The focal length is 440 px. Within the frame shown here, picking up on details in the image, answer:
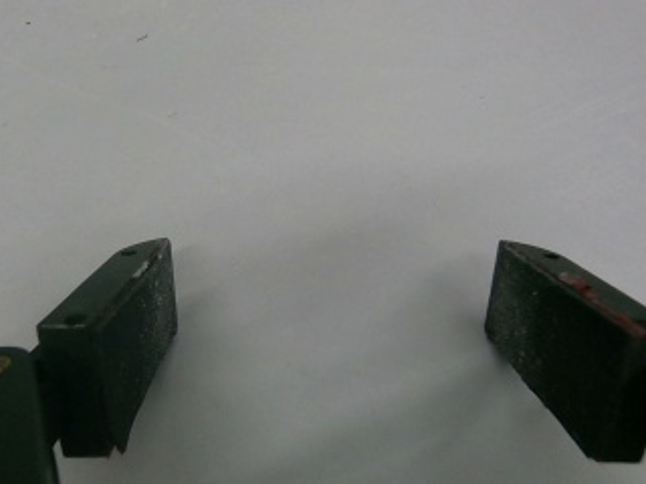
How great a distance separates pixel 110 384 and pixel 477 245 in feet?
0.32

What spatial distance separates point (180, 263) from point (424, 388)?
69 millimetres

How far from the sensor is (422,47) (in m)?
0.16

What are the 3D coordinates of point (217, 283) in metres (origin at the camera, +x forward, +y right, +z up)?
(0.114, -0.028, -0.011)

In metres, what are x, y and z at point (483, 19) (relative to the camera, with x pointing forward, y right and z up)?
(0.168, 0.060, 0.083)

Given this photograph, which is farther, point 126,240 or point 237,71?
point 237,71

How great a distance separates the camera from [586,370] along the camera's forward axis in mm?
71

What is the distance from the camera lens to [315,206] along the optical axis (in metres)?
0.13

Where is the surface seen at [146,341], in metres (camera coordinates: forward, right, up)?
(0.076, -0.032, -0.018)

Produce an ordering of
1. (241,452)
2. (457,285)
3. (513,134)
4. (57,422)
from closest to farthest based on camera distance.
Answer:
(57,422) → (241,452) → (457,285) → (513,134)

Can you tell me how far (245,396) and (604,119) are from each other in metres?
0.14

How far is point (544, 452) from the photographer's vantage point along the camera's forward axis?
0.10m

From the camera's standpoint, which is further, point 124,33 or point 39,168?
point 124,33

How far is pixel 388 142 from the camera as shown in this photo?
138 millimetres

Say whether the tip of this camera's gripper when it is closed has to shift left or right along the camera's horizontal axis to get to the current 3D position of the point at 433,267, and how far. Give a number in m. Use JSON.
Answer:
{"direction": "right", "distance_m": 0.028}

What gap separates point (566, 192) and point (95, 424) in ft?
0.43

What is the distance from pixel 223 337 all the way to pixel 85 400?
0.05 metres

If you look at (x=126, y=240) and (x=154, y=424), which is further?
(x=126, y=240)

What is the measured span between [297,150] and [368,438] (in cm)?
8.3

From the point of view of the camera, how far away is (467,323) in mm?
113

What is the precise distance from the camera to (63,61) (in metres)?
0.15

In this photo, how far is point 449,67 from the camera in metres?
0.15

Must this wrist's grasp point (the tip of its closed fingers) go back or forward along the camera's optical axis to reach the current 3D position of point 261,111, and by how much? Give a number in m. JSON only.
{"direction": "forward", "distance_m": 0.028}

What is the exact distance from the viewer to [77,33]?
0.511ft

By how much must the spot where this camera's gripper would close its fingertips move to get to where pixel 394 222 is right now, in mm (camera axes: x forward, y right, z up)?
(11, 19, 13)

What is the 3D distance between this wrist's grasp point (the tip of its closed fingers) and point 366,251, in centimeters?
1.4

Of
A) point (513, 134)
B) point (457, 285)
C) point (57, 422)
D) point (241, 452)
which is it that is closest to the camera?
point (57, 422)
